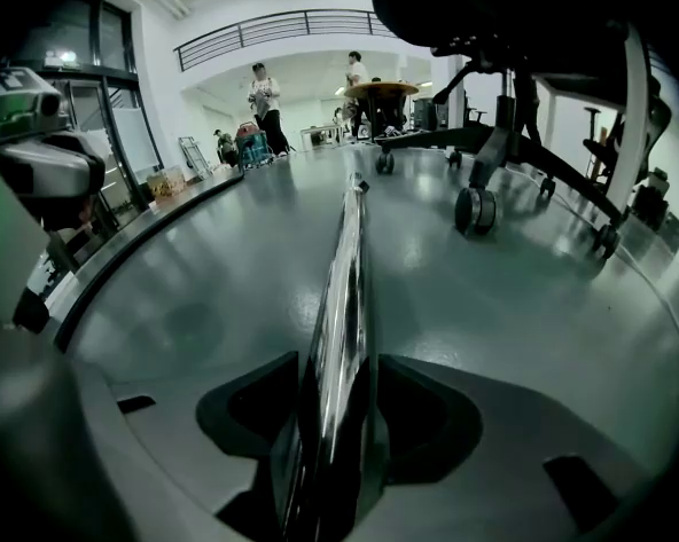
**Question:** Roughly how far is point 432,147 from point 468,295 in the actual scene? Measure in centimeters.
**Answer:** 182.9

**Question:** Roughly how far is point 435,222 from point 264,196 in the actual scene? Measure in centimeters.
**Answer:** 46.8

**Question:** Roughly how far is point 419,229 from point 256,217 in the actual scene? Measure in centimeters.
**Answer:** 32.6

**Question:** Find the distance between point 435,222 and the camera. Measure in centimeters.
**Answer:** 24.4

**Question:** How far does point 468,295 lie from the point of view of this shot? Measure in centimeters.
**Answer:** 14.3

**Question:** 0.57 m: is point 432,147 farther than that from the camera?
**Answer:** Yep

